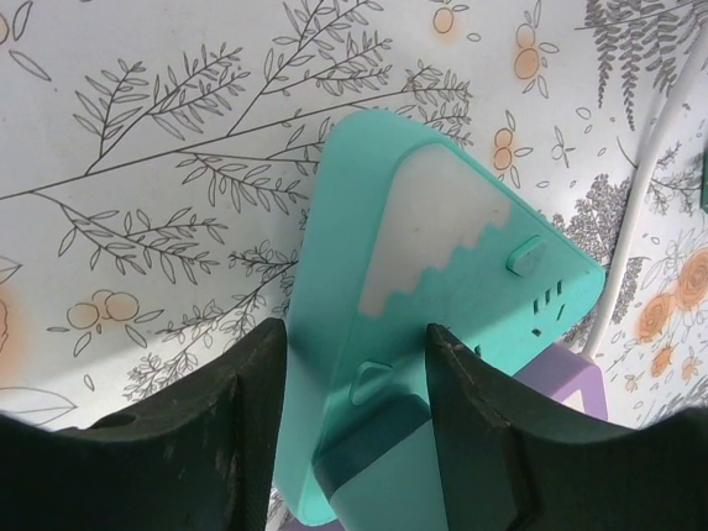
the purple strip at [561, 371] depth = 22 cm
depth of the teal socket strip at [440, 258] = 14 cm
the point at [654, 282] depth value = 28 cm
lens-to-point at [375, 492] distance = 13 cm
